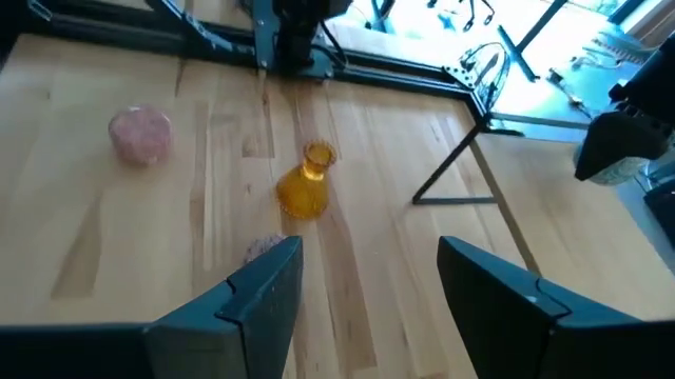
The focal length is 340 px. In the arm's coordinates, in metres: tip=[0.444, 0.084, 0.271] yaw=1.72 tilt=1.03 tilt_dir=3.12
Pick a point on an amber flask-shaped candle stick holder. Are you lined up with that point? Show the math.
Amber flask-shaped candle stick holder: at (303, 184)
Going straight down, the gripper lands at: (273, 378)
Error right in the image ≈ 0.005 m
Error up in the image ≈ 0.202 m
Image right, in the arm's axes = (cos(yaw), sin(yaw)) = (cos(1.72), sin(1.72)) = (-0.149, 0.989)
Image up, in the arm's axes = (-sin(yaw), cos(yaw)) = (-0.989, -0.149)
Move = error right × image right + error up × image up = 0.005 × (-0.149, 0.989) + 0.202 × (-0.989, -0.149) = (-0.201, -0.025) m
New position = tip + move = (0.444, 0.084) + (-0.201, -0.025) = (0.243, 0.059) m
Length of the move = √((-0.201)² + (-0.025)²) = 0.203 m
Lined up (within 0.02 m)? 0.203 ≥ 0.02, so no
